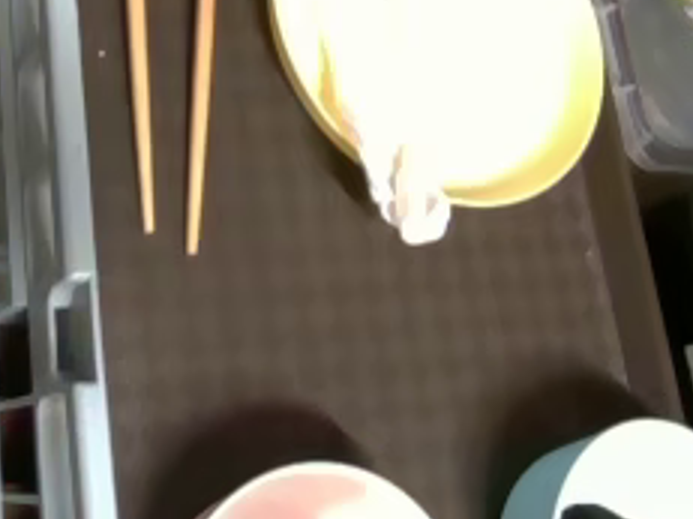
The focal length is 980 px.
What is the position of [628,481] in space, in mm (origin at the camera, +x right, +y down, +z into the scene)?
(112, 92, 450)

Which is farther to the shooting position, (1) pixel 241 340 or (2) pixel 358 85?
(2) pixel 358 85

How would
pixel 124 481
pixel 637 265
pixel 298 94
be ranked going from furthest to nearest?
1. pixel 637 265
2. pixel 298 94
3. pixel 124 481

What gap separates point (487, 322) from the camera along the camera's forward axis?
18.63 inches

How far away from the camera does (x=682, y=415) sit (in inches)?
20.20

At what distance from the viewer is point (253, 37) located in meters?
0.438

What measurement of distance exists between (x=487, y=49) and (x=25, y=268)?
287mm

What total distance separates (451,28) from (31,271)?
0.276 m

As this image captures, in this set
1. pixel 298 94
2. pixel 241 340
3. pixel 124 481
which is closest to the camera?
pixel 124 481

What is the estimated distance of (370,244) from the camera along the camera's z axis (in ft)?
1.468

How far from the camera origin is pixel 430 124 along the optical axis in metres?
0.478

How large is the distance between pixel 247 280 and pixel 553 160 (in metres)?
0.171

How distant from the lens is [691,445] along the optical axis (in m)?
0.461

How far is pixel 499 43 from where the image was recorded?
512mm

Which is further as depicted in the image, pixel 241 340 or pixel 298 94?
pixel 298 94

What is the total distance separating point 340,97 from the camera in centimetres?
45.0

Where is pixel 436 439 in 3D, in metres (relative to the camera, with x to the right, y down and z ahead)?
(0.035, 0.077, 0.445)

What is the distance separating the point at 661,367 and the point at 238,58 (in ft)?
0.830

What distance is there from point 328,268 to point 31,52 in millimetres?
177

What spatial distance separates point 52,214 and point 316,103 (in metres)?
0.173

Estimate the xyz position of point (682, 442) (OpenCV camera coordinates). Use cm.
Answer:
(13.6, 7.6, 45.8)

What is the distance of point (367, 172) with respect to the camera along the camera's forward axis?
0.414m

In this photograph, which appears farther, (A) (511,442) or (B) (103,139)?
(A) (511,442)
